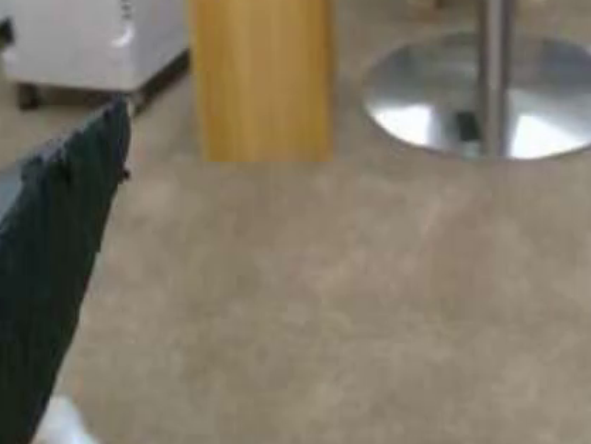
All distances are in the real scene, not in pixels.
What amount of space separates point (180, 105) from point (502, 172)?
69.5 centimetres

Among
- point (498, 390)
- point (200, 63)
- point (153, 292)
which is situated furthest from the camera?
point (200, 63)

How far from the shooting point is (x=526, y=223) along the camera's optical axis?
1.002 m

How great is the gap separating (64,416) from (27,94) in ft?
3.111

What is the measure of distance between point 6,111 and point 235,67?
0.627m

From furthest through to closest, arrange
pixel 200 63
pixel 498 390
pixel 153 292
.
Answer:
pixel 200 63, pixel 153 292, pixel 498 390

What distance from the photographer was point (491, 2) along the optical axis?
127.3cm

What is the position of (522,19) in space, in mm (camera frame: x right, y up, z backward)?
(587, 393, -1686)

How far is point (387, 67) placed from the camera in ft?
4.850

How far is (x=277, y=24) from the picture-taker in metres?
1.150

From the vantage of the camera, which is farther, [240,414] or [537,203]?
[537,203]

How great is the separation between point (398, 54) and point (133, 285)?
79.1cm

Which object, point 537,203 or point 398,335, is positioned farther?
point 537,203

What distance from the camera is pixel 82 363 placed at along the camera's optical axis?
34.85 inches

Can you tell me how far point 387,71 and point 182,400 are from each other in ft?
2.712

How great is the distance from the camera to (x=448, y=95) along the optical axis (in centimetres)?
134.7

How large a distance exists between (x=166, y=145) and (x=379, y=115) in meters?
0.407

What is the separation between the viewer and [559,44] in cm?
148.1

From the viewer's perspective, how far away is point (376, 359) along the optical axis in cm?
82.9

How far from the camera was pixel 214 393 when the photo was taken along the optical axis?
82.0 centimetres

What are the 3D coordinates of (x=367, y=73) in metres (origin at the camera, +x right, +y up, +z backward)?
(0.162, 0.249, -1.482)

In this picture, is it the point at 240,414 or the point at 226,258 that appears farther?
the point at 226,258

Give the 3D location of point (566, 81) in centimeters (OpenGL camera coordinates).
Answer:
(55.3, 21.5, -133.2)
